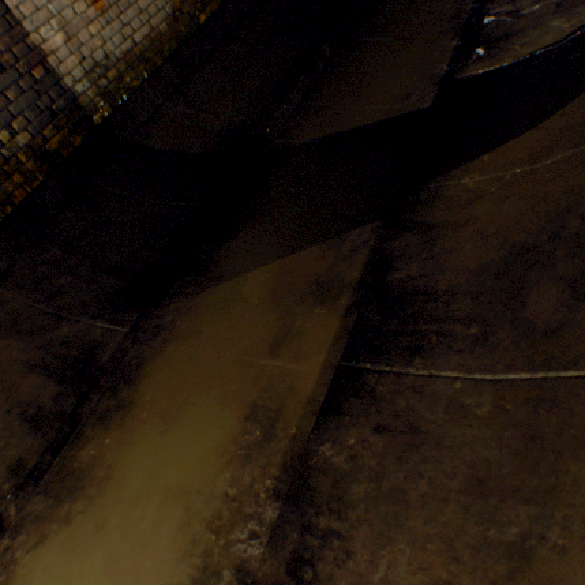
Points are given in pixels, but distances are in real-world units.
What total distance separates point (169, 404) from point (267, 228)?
4.75 feet

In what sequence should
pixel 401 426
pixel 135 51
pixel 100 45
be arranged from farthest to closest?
pixel 135 51, pixel 100 45, pixel 401 426

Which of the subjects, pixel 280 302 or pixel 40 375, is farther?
pixel 40 375

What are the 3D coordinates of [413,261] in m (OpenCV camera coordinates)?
(0.64, -0.16, 2.26)

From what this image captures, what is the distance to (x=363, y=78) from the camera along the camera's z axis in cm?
424

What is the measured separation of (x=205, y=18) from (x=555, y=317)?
18.0 feet

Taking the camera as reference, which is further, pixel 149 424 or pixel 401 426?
pixel 149 424

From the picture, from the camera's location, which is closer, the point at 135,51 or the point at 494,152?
the point at 494,152

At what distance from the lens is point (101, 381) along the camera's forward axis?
290 cm

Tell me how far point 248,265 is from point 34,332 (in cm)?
168

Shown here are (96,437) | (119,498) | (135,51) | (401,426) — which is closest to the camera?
(401,426)

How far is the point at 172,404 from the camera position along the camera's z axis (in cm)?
256

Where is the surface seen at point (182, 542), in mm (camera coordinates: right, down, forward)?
(-496, 1135, 1972)

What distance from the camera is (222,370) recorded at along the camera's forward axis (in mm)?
2555

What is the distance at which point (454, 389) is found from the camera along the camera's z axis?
167 centimetres

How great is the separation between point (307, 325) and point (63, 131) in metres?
3.15

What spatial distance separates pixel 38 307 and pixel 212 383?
1785mm

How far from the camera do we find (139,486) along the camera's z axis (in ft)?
7.48

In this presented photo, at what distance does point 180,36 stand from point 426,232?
428 centimetres

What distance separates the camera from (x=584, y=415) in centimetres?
128

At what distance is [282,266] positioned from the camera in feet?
9.61

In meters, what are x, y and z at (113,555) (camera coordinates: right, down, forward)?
(-0.84, 1.25, 2.08)

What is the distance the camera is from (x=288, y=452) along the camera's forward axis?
2024mm
